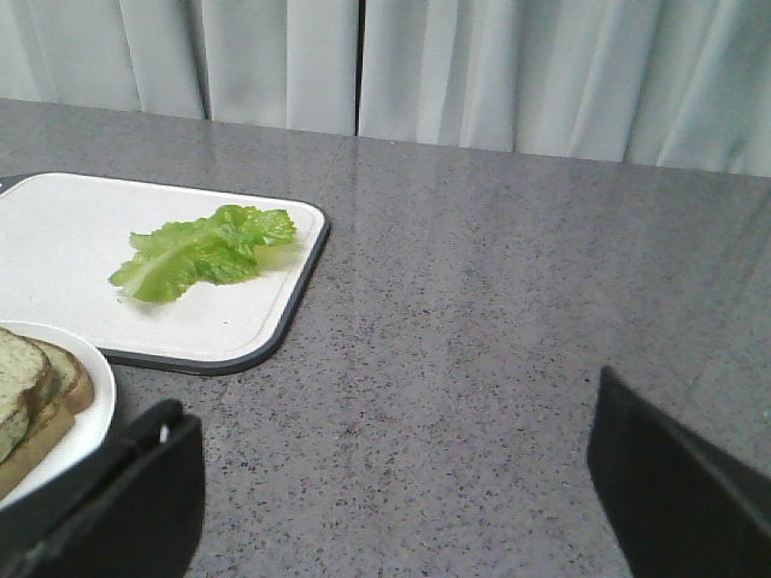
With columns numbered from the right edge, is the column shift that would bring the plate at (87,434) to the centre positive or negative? negative
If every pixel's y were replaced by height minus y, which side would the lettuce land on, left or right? left
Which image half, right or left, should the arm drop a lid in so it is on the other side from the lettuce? right
